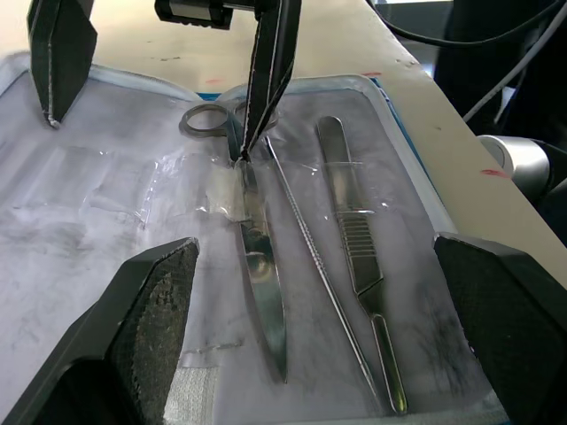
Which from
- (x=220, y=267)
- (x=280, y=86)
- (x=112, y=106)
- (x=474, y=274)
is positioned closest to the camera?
(x=474, y=274)

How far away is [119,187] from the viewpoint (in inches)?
4.96

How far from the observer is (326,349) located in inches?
3.52

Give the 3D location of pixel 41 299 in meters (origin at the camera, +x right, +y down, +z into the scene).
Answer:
(-0.067, 0.025, 0.096)

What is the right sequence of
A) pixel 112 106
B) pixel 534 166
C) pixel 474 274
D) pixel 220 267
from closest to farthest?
pixel 474 274 → pixel 220 267 → pixel 112 106 → pixel 534 166

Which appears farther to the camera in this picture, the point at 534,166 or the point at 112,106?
the point at 534,166

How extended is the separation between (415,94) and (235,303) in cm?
15.8

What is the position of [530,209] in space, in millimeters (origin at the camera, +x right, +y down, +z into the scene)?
(94, -1, 132)

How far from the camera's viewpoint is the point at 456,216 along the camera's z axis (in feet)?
0.423

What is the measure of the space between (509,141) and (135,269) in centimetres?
36.6

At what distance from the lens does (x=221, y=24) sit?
0.506ft

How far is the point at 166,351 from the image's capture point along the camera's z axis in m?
0.074

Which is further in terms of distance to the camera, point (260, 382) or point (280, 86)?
point (280, 86)

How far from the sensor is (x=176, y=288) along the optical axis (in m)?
0.081

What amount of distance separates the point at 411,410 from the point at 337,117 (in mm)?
125

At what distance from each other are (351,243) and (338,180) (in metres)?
0.032

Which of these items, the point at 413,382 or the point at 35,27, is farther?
the point at 35,27

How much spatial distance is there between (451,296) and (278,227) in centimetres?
5.6

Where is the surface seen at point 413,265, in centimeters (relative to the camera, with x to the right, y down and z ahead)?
(4.0, 1.7, 10.8)

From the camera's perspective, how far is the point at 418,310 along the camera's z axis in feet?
0.319

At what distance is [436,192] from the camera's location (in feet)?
0.416

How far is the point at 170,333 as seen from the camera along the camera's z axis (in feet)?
0.249

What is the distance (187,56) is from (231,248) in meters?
0.177
